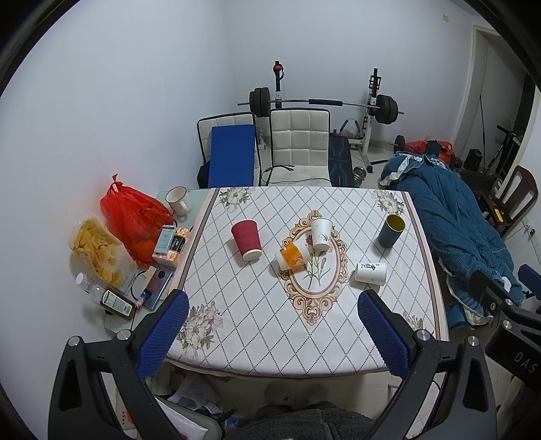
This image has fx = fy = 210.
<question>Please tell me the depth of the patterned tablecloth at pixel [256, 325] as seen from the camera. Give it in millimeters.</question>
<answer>~522 millimeters</answer>
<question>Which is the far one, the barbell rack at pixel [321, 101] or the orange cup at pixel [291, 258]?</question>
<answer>The barbell rack</answer>
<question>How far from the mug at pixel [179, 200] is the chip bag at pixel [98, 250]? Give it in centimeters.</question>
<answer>~36.0 centimeters</answer>
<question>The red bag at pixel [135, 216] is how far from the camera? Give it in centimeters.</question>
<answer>~59.8 centimeters</answer>
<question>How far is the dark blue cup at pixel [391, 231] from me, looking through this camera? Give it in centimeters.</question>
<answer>~56.3 centimeters</answer>
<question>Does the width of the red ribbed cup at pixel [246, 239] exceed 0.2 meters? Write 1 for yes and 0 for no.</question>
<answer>0</answer>
